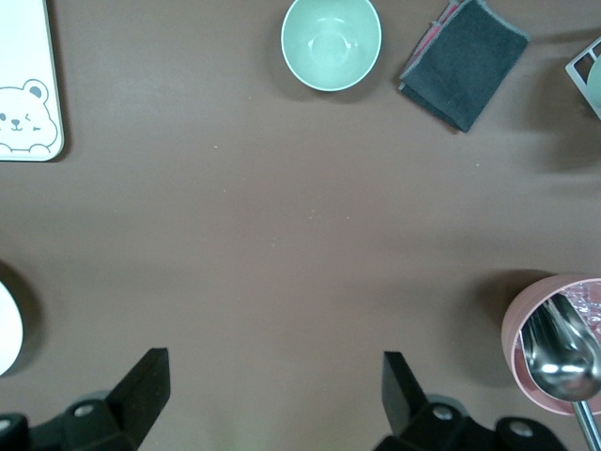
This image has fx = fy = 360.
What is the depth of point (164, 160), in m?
0.524
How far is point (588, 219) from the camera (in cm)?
52.3
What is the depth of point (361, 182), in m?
0.522
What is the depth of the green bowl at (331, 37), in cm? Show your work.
True span ≈ 12.4 cm
Edges: (282, 45), (380, 45)
Apparent span = 380 − 282 = 98 px
Distance = focal length × true span ÷ apparent span = 360 × 12.4 ÷ 98 = 45.6 cm
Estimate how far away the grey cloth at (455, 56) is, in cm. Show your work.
True span ≈ 10.9 cm
Edges: (432, 40), (498, 86)
Apparent span = √((498 − 432)² + (86 − 40)²) = 80 px
Distance = focal length × true span ÷ apparent span = 360 × 10.9 ÷ 80 = 49.0 cm
